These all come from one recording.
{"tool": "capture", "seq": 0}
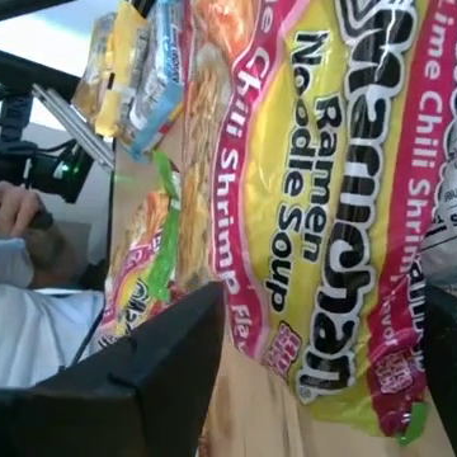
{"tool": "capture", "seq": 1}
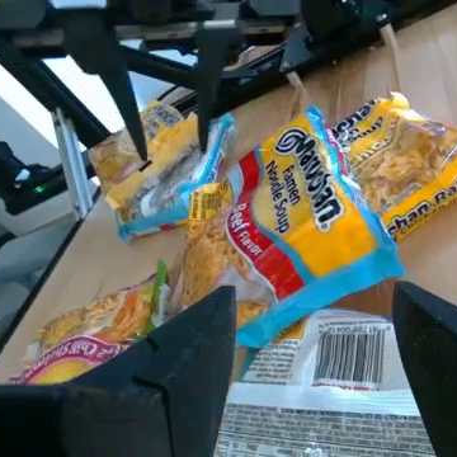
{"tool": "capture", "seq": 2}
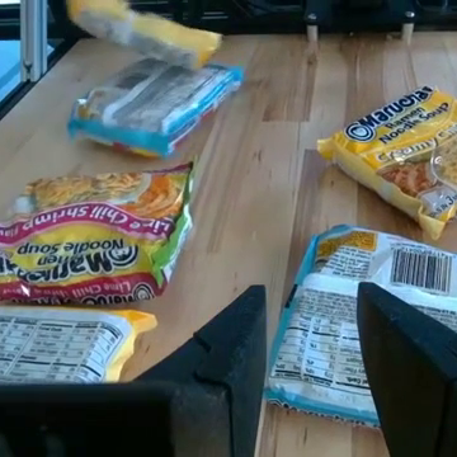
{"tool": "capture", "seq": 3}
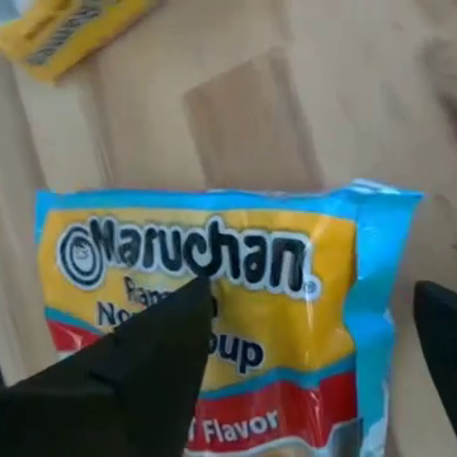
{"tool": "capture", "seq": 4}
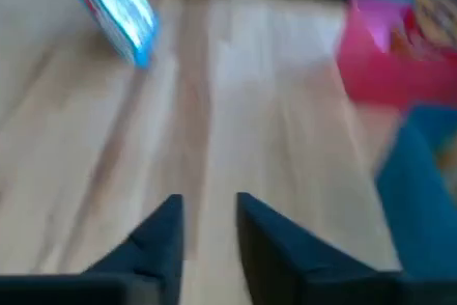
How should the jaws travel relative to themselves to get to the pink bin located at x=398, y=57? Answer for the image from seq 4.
Travel 203 mm to the right, 24 mm up and 244 mm forward.

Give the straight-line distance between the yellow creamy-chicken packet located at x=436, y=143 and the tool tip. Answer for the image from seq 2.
Something like 222 mm.

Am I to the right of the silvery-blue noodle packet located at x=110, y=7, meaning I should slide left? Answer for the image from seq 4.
yes

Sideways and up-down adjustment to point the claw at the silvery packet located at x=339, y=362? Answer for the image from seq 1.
Move 15 mm to the right and 54 mm down.

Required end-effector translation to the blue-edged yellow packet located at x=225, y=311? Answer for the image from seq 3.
That's 24 mm to the left, 2 mm down and 3 mm back.

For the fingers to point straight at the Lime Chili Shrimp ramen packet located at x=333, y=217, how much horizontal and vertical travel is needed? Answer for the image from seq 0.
Jog 0 mm to the right and 29 mm up.

